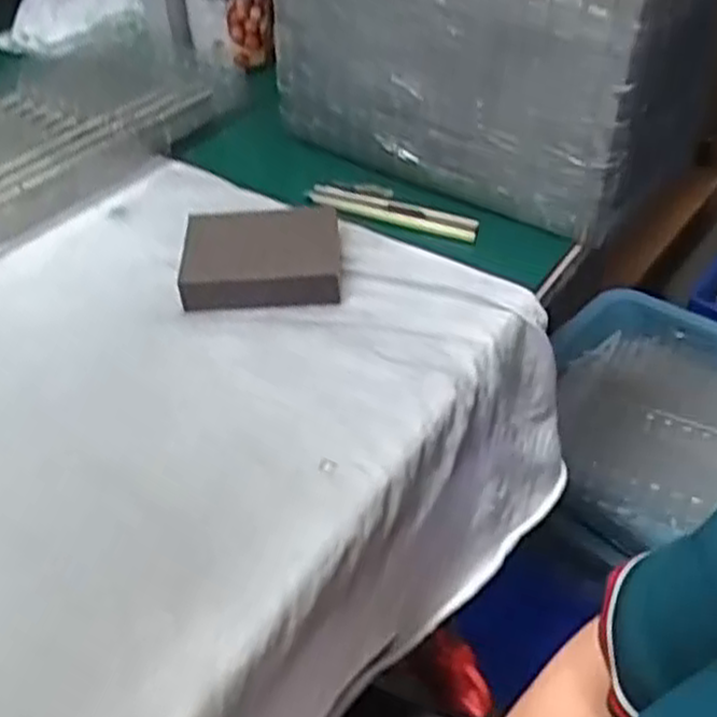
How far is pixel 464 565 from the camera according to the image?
0.520m

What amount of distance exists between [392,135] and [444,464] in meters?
0.245

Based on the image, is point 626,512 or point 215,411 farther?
point 626,512

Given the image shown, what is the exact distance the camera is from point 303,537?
1.289 feet

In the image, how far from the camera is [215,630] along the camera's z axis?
1.195 ft

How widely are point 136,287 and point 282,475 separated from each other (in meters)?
0.179

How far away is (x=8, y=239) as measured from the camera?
0.551 metres

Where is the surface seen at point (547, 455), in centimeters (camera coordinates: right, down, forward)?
(12.1, 6.3, 53.9)

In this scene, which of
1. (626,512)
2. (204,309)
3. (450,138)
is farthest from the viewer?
(626,512)

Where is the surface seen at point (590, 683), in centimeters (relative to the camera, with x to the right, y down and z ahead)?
(9.5, 13.3, 34.5)

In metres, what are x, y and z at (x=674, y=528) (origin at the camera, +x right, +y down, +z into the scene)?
(0.260, 0.140, 0.690)

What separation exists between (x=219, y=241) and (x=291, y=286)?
0.161 ft

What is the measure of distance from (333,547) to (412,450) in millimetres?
70

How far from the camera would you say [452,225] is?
56.1 centimetres

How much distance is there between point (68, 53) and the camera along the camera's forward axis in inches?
27.54

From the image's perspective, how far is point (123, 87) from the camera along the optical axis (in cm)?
71.0

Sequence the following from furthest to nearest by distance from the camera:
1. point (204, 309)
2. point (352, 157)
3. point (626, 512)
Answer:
point (626, 512), point (352, 157), point (204, 309)

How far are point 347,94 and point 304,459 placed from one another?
0.278m

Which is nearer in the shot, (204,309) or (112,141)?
(204,309)

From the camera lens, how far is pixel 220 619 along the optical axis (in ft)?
1.207

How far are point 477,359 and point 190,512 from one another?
182 millimetres

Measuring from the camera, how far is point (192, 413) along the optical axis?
444 mm

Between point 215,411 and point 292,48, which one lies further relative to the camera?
point 292,48
